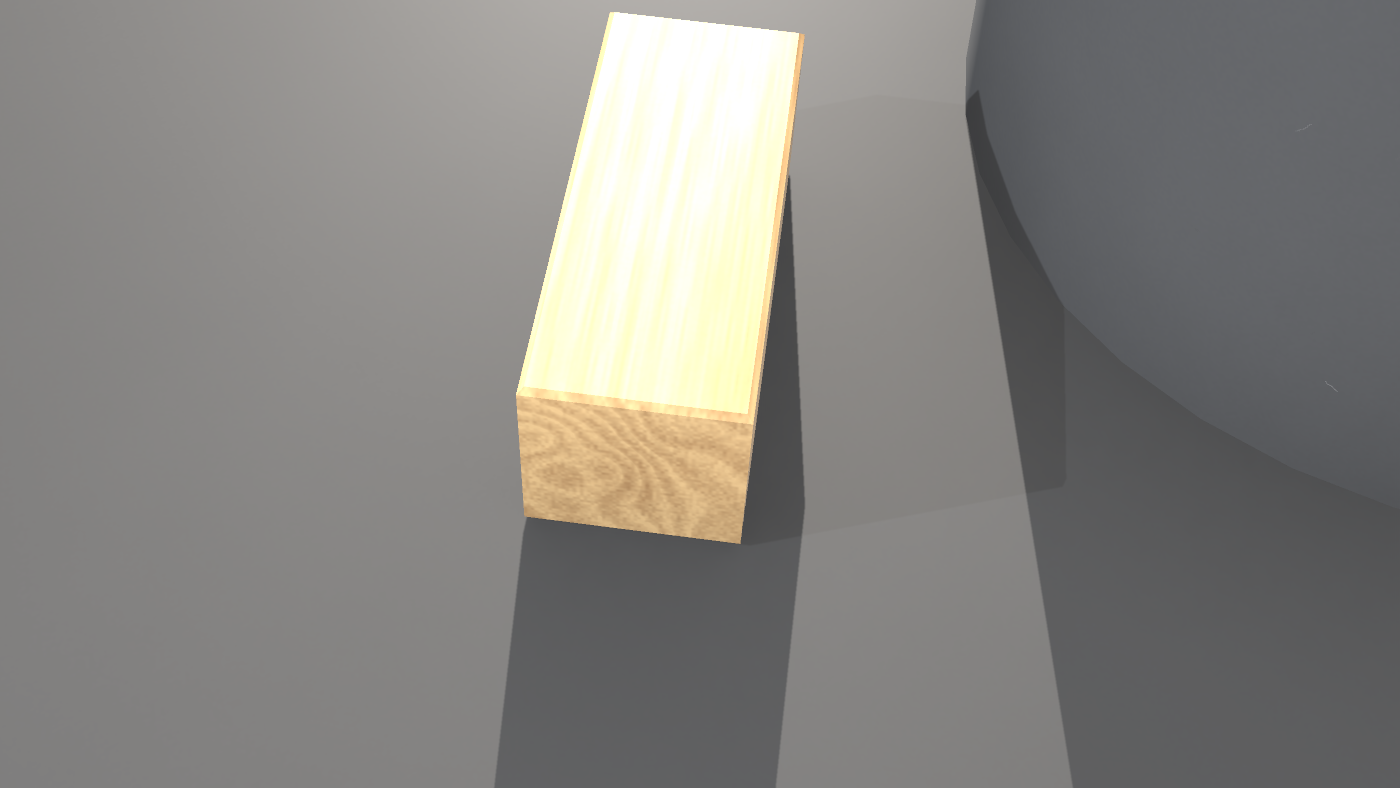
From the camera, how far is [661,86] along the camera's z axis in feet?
0.805

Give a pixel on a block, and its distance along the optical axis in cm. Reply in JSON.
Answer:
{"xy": [662, 282], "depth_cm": 22.2}

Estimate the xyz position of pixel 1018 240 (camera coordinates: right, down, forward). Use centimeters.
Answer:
(5.0, -2.4, 26.7)

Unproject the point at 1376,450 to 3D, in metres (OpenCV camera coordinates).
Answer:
(0.092, 0.008, 0.233)

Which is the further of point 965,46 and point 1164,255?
point 965,46

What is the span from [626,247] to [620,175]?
0.014m

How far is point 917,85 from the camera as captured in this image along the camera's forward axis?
0.290m

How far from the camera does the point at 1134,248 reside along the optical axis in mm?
239

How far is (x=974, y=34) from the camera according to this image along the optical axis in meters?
0.283

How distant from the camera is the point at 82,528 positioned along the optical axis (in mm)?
228

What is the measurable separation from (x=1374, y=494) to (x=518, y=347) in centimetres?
12.3

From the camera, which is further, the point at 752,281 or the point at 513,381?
the point at 513,381

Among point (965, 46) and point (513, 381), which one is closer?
point (513, 381)

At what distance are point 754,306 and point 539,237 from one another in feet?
0.185

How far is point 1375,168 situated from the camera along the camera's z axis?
20.1cm

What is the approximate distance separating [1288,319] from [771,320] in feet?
0.242

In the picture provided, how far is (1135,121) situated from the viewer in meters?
0.227

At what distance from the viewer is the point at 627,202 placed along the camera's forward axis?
0.757 feet
